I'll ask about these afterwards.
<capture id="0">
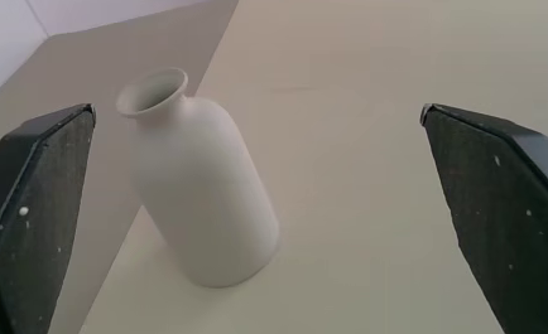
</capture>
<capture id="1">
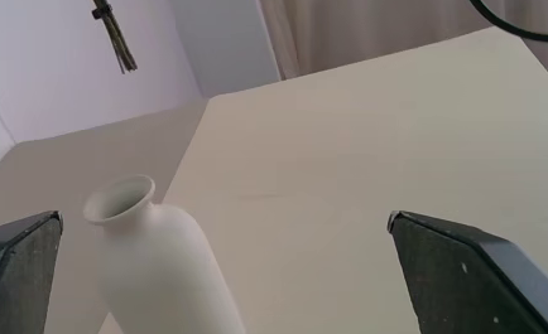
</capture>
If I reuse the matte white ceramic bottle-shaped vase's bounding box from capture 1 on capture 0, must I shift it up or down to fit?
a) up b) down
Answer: a
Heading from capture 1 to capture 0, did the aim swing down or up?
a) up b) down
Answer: b
